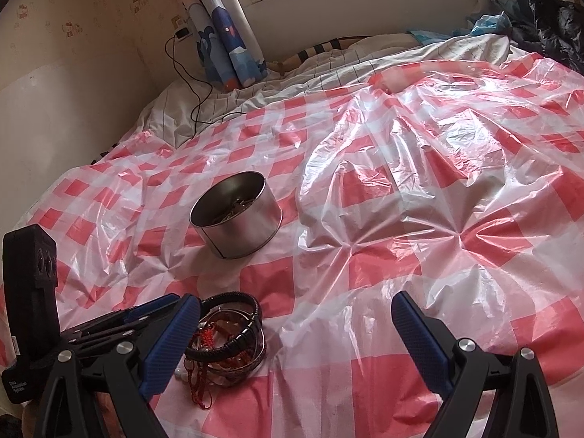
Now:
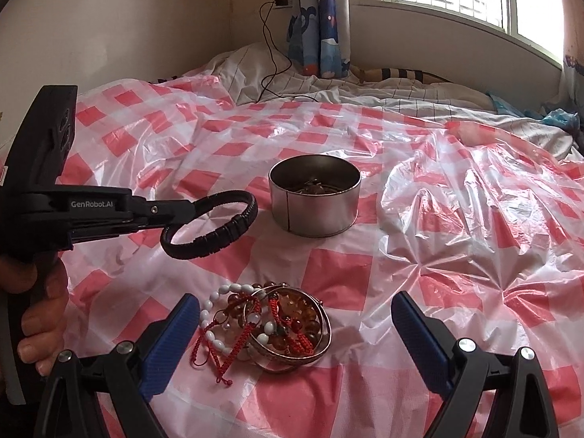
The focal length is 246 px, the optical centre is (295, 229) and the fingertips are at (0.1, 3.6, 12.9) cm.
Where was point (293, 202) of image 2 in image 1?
[215, 233]
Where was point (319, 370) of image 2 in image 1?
[260, 379]
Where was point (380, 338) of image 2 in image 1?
[298, 339]
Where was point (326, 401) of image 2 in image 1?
[263, 407]
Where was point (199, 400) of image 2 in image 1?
[178, 423]
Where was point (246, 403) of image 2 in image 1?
[208, 418]
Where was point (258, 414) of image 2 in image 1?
[218, 426]
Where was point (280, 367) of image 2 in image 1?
[231, 382]
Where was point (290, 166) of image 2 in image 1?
[207, 199]
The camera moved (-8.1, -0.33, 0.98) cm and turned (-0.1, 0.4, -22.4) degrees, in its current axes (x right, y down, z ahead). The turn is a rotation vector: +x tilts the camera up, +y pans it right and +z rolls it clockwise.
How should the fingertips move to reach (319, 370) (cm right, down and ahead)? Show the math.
In image 1: (260, 379)
Lens distortion: too large to triangulate
Depth by eye ≈ 14.1 cm
Right of the camera ≈ 1.6 cm
Down from the camera ≈ 9.2 cm
From the fingertips = (right, down, depth) − fingertips = (1.6, 9.2, 14.1) − (0.1, 3.6, 12.9) = (1.5, 5.6, 1.2) cm
Would the fingertips close on that exact spot? no
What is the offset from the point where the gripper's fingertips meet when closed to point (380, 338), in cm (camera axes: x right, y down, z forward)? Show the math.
In image 1: (298, 339)
Lens distortion: too large to triangulate
Depth by eye ≈ 14.1 cm
Right of the camera ≈ 5.5 cm
Down from the camera ≈ 7.1 cm
From the fingertips = (right, down, depth) − fingertips = (5.5, 7.1, 14.1) − (0.1, 3.6, 12.9) = (5.4, 3.5, 1.2) cm
Would the fingertips close on that exact spot? no
